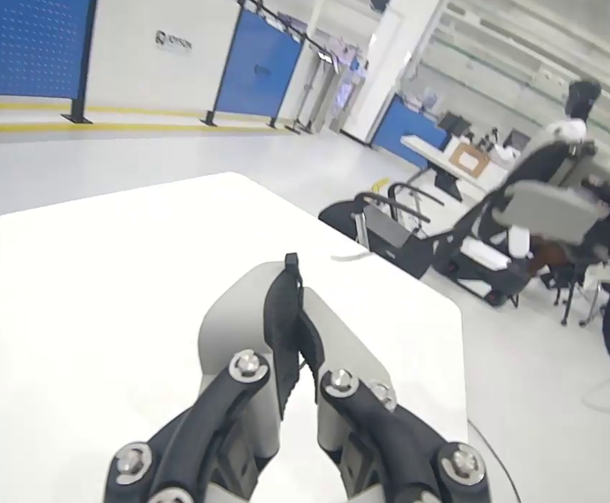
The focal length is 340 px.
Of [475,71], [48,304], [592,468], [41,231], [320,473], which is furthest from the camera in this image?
[475,71]

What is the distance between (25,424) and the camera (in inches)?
8.41

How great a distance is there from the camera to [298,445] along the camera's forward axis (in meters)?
0.292

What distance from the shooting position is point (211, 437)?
2.69 inches

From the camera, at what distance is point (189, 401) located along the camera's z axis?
285 millimetres

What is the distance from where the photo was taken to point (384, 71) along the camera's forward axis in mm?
5329

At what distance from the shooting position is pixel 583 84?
2.098m

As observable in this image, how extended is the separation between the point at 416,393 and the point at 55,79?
2.469 m

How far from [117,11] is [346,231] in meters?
2.019

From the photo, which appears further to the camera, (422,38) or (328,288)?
(422,38)

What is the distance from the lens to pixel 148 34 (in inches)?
91.91

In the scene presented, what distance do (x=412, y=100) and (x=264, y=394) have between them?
6515mm

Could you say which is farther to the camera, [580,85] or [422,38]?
[422,38]

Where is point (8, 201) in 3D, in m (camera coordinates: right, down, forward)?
(-1.231, -0.212, 1.363)

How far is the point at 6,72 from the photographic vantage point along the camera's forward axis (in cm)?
170.3

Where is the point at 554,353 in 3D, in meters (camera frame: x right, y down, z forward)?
(1.755, 0.713, 2.327)

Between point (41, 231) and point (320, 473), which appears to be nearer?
point (320, 473)

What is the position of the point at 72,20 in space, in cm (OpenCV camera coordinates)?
(-125.2, -124.8, 184.2)

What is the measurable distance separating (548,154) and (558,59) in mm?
6632

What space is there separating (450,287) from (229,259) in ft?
7.818

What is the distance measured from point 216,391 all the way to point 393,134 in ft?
21.244

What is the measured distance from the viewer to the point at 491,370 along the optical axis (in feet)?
5.961

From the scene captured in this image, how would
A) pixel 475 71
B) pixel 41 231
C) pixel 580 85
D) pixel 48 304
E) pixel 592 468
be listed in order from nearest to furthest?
1. pixel 48 304
2. pixel 41 231
3. pixel 592 468
4. pixel 580 85
5. pixel 475 71
